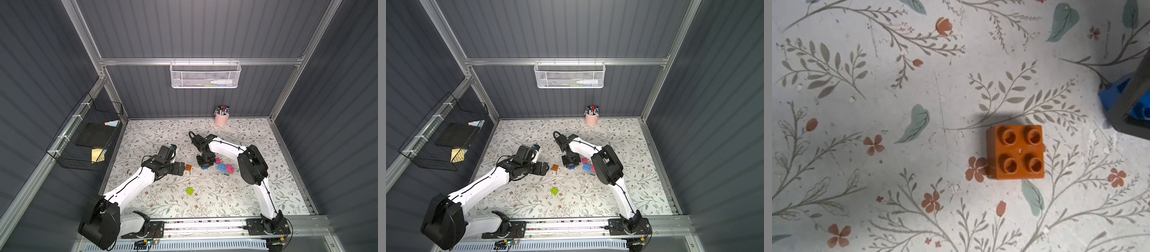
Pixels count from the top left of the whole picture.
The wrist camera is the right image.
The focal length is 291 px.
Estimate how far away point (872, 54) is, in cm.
18.7
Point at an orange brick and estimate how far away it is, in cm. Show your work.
Location: (1014, 152)
Edge pixels: (1016, 125), (1016, 179)
Span in the image = 179 − 125 = 54 px
Real span ≈ 3.1 cm
Distance from the camera = focal length × real span ÷ span in the image = 291 × 3.1 ÷ 54 = 16.7 cm
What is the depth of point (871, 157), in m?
0.181
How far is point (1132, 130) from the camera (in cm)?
19.2
